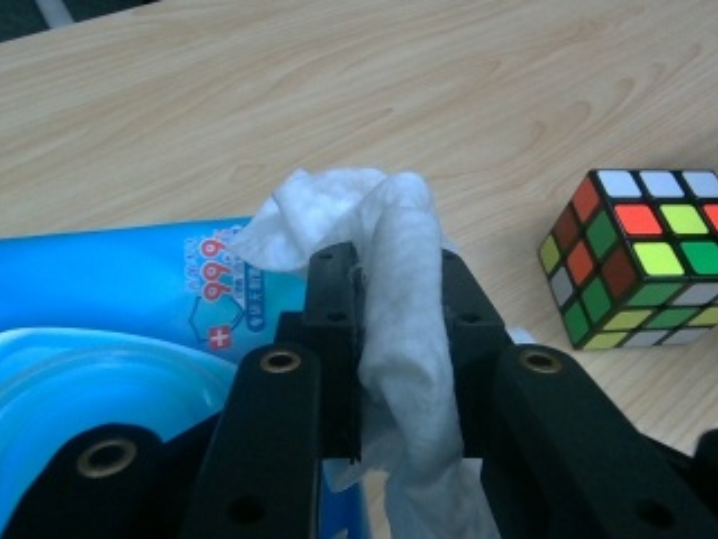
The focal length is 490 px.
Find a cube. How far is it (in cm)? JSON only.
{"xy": [658, 261], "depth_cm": 17.5}
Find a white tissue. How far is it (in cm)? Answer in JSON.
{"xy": [407, 396], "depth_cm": 7.5}
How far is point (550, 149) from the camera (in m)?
0.291
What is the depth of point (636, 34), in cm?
36.9
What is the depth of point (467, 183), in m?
0.271
